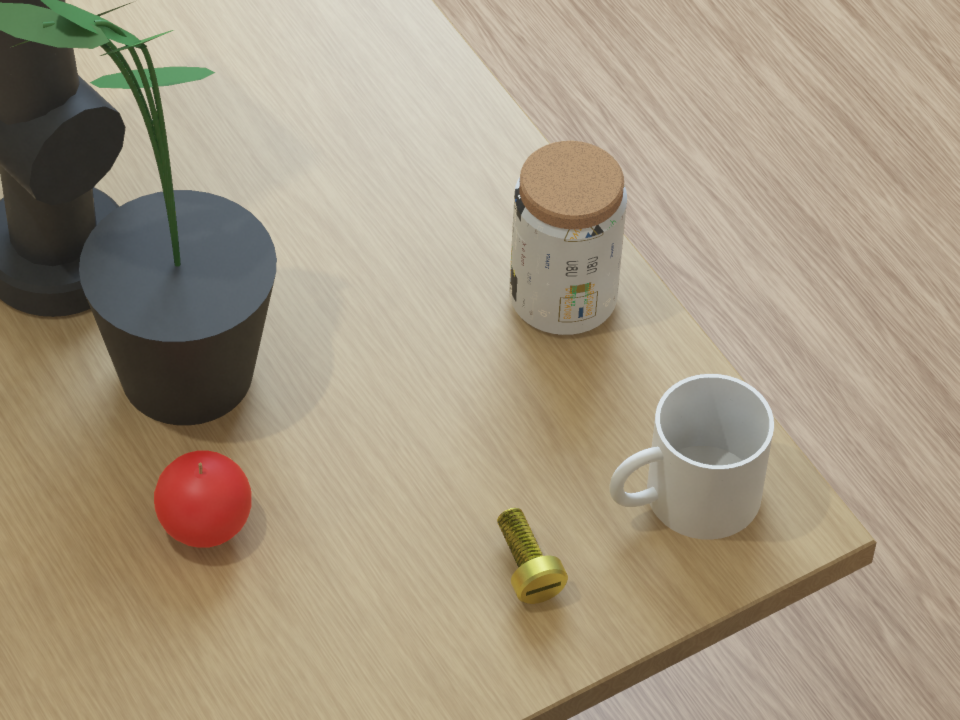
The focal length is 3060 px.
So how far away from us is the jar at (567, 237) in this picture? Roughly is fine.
2.2 m.
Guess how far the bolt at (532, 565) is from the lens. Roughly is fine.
2.1 m.
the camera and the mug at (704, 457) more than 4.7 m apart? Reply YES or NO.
NO.
